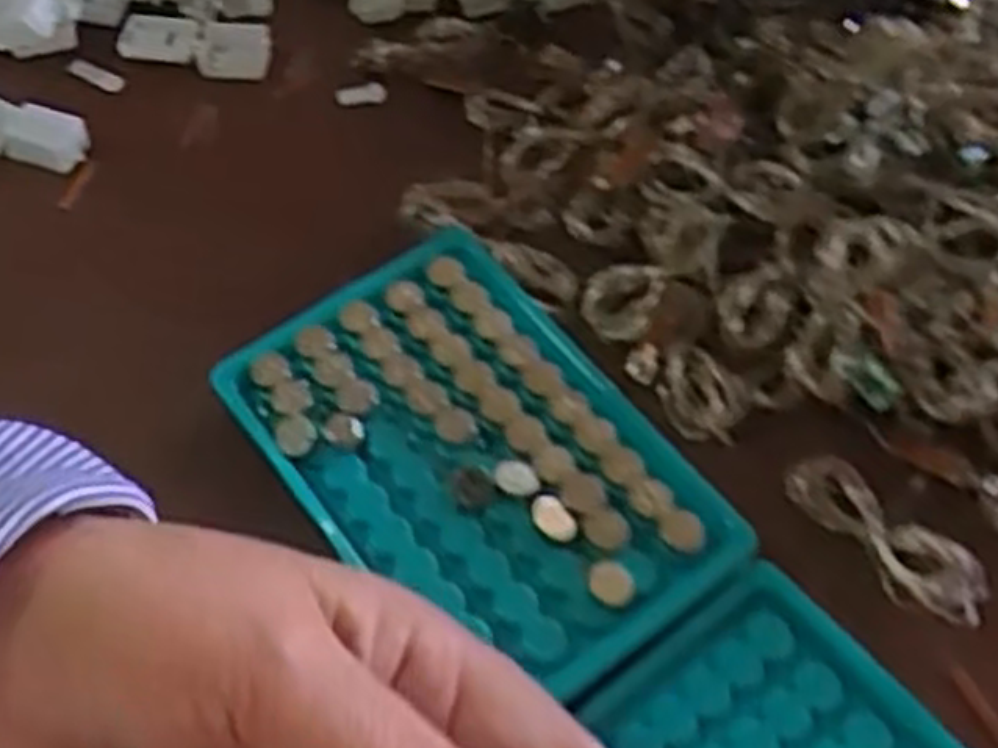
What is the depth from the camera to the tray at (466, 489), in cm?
33.5
